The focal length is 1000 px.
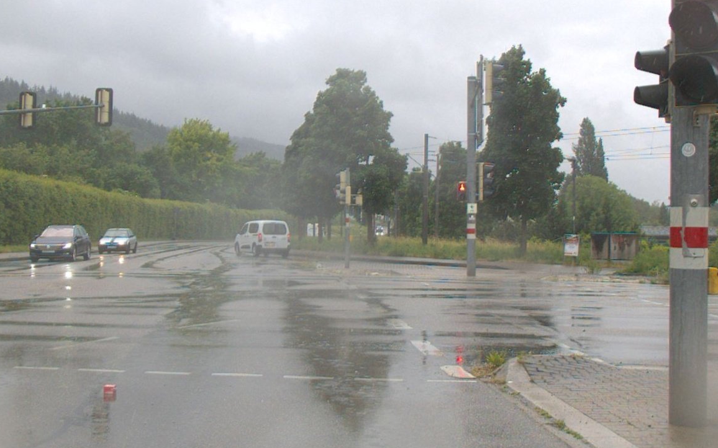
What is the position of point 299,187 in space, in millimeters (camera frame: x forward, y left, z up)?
(63785, 3807, 2224)

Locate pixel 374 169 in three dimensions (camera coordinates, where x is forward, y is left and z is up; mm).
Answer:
(52305, -780, 2683)

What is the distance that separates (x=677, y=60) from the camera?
26.3 ft

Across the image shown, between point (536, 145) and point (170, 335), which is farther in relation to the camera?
point (536, 145)

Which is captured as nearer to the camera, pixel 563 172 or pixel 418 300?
pixel 418 300

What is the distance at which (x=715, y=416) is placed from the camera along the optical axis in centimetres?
814

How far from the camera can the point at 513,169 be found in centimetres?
4738

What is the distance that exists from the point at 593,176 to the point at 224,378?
3.96m

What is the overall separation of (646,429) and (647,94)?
248cm

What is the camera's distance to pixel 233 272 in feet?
101

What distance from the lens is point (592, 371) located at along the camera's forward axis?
34.2 feet

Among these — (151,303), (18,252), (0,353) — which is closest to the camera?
(0,353)

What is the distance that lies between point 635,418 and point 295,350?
5022 mm

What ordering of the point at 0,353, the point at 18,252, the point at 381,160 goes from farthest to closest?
the point at 381,160 → the point at 18,252 → the point at 0,353

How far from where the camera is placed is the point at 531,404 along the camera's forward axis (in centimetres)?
857

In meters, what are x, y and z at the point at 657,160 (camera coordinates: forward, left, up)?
(7.90, -2.28, 0.47)

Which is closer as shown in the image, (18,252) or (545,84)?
(545,84)

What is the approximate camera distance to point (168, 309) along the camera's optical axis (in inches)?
682

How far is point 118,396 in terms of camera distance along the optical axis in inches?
343

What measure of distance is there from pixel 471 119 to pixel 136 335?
802 inches

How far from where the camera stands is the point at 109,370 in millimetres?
10086

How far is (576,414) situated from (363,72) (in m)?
47.6

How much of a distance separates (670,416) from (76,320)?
9.79m
